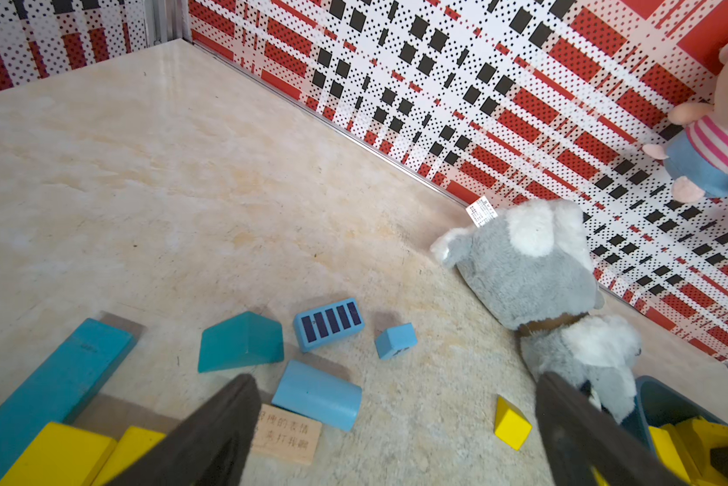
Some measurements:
> Told to pick the object farther right in the photo, which should the robot choose: the yellow brick @ (140, 439) or the yellow block @ (513, 427)?
The yellow block.
> If the yellow brick @ (140, 439) and the yellow block @ (513, 427) swapped places, would the yellow brick @ (140, 439) look smaller to the camera afterward?
Yes.
> If the gripper visits the teal block @ (244, 341) and then comes home, is the outward part of the trip rightward as seen from the wrist camera?
No.
> Which side of the yellow brick @ (140, 439) needs a block so the yellow block @ (513, 427) can't slide sideways into it, left or right, from the camera's view?
Right.
